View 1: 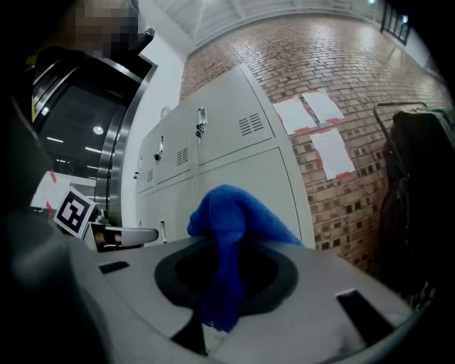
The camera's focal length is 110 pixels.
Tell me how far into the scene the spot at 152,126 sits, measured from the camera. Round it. 86 centimeters
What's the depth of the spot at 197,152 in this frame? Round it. 38 centimeters
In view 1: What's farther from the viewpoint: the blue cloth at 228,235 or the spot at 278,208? the spot at 278,208
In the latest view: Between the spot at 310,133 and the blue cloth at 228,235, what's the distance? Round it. 79 centimeters
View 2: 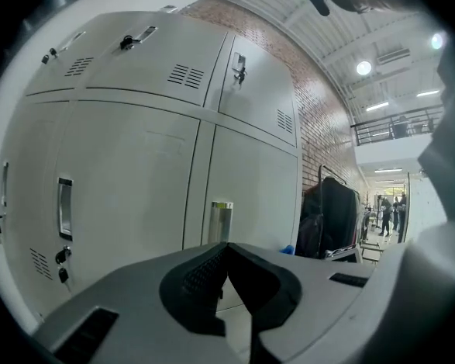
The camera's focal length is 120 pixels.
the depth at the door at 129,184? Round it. 15 centimeters
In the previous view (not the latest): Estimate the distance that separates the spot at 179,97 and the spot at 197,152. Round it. 169 centimeters
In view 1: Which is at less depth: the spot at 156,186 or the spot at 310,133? the spot at 156,186
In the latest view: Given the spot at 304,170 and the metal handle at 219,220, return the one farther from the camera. the spot at 304,170
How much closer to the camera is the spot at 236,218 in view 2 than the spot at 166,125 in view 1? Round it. 30 centimeters
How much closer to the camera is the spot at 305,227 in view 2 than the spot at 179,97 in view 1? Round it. 65 centimeters
